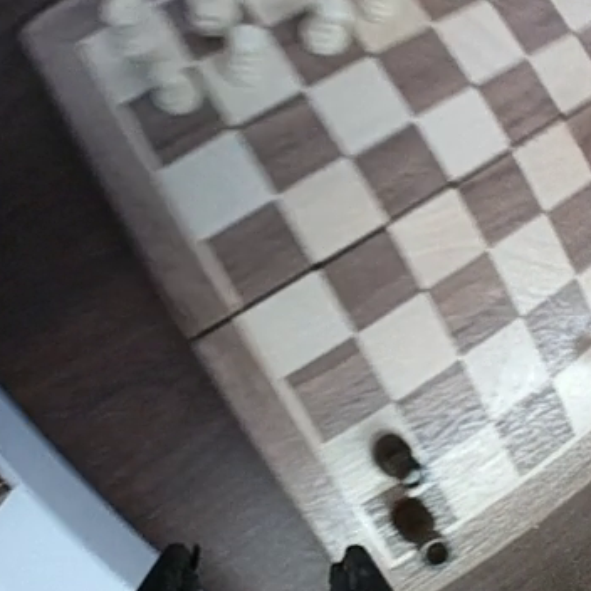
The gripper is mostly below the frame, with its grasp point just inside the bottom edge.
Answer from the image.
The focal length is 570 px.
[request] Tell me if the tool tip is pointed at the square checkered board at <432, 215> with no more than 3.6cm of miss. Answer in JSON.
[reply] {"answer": false}
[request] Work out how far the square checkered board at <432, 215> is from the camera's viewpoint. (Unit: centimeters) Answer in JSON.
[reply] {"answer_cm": 20.3}
